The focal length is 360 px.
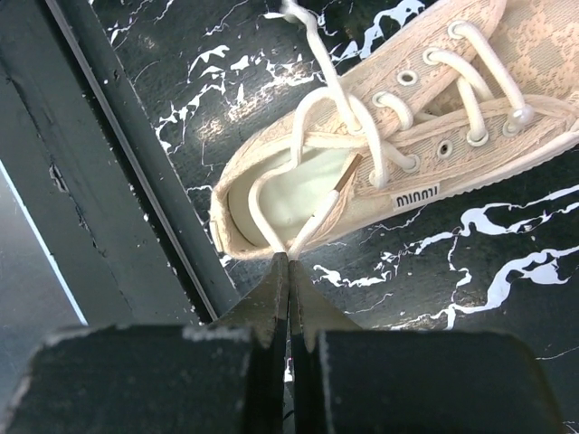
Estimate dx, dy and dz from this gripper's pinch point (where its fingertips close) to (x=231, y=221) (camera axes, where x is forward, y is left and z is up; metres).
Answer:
(0.026, 0.029, 0.019)

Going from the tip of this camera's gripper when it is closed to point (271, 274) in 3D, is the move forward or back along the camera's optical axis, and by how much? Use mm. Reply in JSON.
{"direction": "back", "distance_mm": 28}

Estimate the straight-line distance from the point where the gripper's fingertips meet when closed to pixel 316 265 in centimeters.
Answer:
10.9

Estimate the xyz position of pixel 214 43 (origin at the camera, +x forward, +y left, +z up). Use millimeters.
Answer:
(247, 55, 124)

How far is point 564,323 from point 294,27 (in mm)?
249

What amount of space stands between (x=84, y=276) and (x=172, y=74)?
0.655 feet

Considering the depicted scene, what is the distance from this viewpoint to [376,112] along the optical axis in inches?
5.97

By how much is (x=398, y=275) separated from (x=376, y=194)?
3.77 inches

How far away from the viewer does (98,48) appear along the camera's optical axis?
27.9cm

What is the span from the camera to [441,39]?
0.155 meters

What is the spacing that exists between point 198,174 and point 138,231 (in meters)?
0.078

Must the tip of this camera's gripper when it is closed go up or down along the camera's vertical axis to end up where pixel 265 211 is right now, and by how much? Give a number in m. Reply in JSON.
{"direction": "up", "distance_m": 0.024}

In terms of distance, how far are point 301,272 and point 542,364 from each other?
0.643 feet

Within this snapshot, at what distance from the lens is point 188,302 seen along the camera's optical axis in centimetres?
29.6

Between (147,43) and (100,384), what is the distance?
28.9 cm

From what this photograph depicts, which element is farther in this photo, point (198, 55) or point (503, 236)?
point (198, 55)

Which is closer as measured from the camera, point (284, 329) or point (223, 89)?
point (284, 329)

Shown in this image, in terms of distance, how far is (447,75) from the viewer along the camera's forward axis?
15.3 cm

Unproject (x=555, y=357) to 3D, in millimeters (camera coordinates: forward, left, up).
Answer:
(218, -163, -85)

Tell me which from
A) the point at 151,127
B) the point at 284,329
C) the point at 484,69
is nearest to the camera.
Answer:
the point at 284,329

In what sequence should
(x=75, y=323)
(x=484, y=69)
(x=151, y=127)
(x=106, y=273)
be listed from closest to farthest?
(x=484, y=69) < (x=151, y=127) < (x=106, y=273) < (x=75, y=323)

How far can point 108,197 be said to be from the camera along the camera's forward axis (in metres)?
0.299

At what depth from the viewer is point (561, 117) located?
0.153 m

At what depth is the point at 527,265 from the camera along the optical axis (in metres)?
0.212

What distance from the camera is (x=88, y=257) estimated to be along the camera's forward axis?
0.318 m

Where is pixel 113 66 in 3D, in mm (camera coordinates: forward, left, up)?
(278, 142, 122)

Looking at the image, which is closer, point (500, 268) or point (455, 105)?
point (455, 105)
